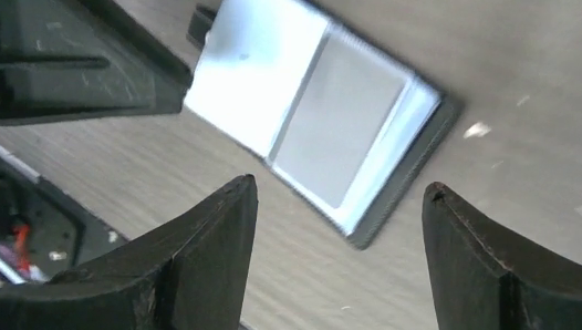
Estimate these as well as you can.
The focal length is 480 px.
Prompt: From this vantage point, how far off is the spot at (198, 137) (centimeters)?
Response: I'd say 33.9 cm.

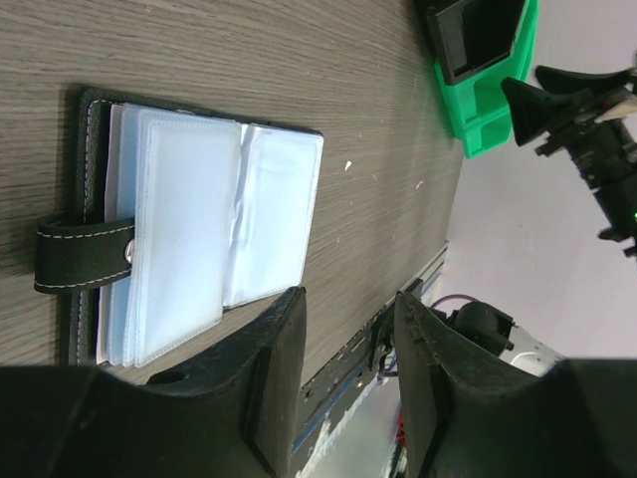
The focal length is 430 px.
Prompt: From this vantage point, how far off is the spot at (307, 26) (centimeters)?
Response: I'd say 23.7 cm.

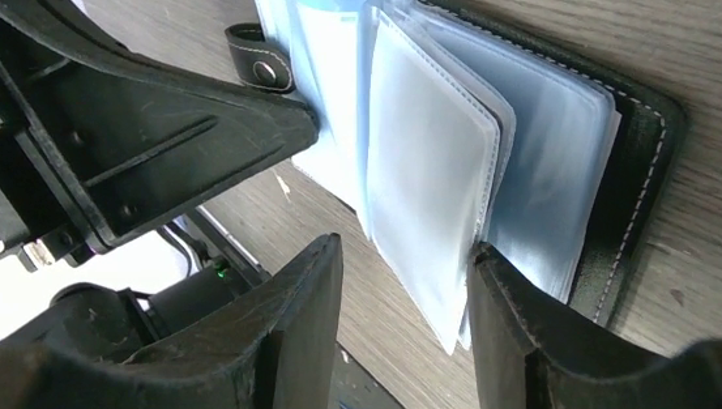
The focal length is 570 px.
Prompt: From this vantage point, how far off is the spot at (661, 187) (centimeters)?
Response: I'd say 10.8 cm.

